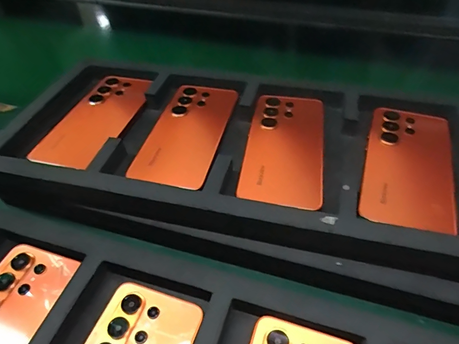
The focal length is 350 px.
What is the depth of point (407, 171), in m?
0.338
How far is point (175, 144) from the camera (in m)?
0.377
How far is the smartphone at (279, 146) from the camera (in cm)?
36.5
